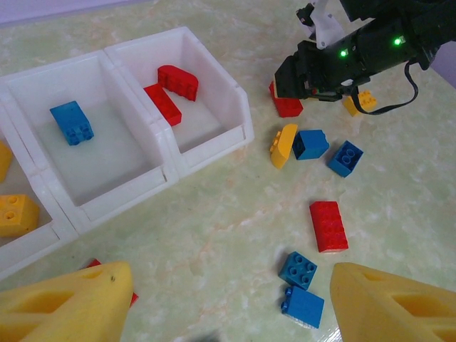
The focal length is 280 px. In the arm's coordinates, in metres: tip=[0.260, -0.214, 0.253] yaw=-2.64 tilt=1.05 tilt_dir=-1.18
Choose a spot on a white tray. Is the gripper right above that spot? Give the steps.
White tray: at (242, 121)
Spot straight below the gripper: (187, 308)
Gap right in the image ≈ 0.050 m
Gap up in the image ≈ 0.222 m
Image right, in the arm's axes = (cos(yaw), sin(yaw)) = (cos(-2.64), sin(-2.64)) = (-0.877, -0.481)
Image up, in the arm's axes = (-sin(yaw), cos(yaw)) = (0.481, -0.877)
Move = gap right · image right + gap up · image up = 0.050 · (-0.877, -0.481) + 0.222 · (0.481, -0.877) = (0.063, -0.219) m
Goal = tip + move = (0.260, -0.214) + (0.063, -0.219) = (0.323, -0.433) m
Length of the move = √(0.063² + (-0.219)²) = 0.228 m
Lined up (within 0.02 m)? 0.228 ≥ 0.02, so no
